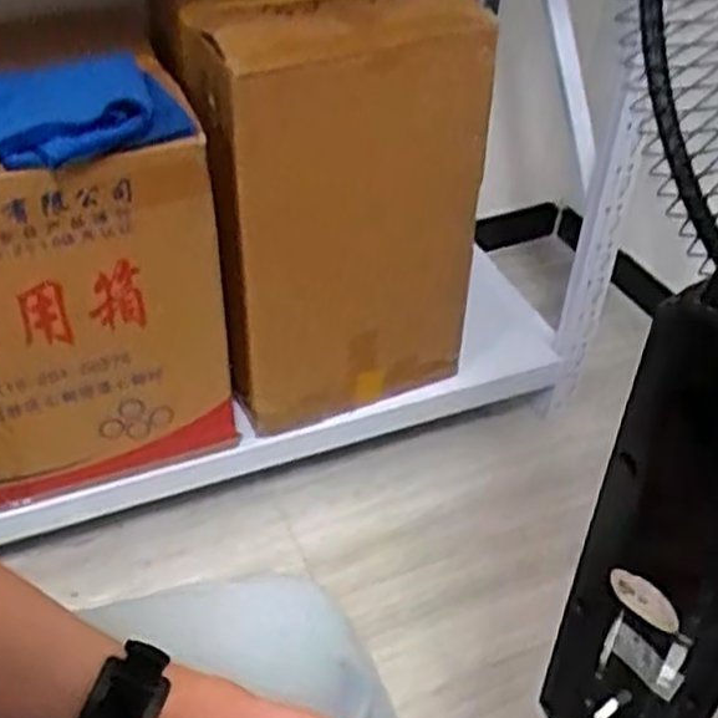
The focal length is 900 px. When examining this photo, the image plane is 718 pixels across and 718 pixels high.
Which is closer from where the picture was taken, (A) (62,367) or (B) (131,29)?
(A) (62,367)

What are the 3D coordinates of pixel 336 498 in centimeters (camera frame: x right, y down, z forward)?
(-3.4, 21.3, 136.9)

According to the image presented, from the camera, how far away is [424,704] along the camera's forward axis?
1150mm

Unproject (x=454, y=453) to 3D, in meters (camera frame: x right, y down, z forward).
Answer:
(0.152, 0.150, 1.432)

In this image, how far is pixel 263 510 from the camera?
1.373 meters

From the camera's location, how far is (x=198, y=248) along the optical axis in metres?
1.034

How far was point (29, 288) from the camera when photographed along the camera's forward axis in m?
0.962

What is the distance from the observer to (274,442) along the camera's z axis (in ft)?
4.169

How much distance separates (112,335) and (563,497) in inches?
28.03

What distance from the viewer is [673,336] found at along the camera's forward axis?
1.199ft

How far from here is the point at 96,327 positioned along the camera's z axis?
1.036 metres

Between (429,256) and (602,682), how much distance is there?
76.3 centimetres

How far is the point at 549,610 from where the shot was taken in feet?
4.033

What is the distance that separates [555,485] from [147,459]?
2.019 ft

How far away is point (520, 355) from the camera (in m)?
1.431

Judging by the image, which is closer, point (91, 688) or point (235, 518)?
point (91, 688)

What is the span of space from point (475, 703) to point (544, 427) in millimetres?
481

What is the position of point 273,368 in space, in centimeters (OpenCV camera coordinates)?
(-12.2, 1.4, 127.4)

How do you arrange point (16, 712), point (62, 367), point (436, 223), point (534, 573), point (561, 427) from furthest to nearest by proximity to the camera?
point (561, 427) → point (534, 573) → point (436, 223) → point (62, 367) → point (16, 712)

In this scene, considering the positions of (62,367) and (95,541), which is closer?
(62,367)

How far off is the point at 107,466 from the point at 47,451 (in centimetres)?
8.8

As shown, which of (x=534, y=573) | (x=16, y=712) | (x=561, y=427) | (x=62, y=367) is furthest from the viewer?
(x=561, y=427)

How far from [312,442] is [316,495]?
0.157 meters
